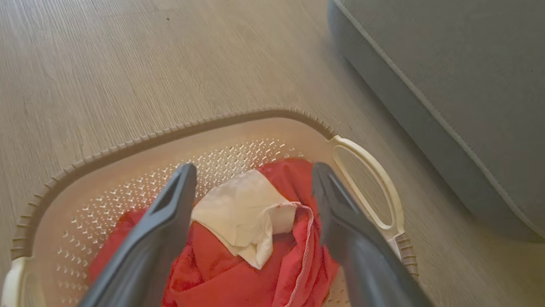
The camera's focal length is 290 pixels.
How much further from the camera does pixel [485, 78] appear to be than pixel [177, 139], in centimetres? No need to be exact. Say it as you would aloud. eleven centimetres
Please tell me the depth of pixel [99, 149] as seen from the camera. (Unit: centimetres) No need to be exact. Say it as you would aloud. thirty-eight centimetres
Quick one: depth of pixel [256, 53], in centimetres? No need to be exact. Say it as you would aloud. fifty-six centimetres
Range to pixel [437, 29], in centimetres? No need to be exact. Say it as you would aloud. forty centimetres
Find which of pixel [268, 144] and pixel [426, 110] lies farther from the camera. pixel [426, 110]
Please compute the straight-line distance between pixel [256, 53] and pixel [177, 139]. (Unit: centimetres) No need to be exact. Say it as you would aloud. thirty-six centimetres
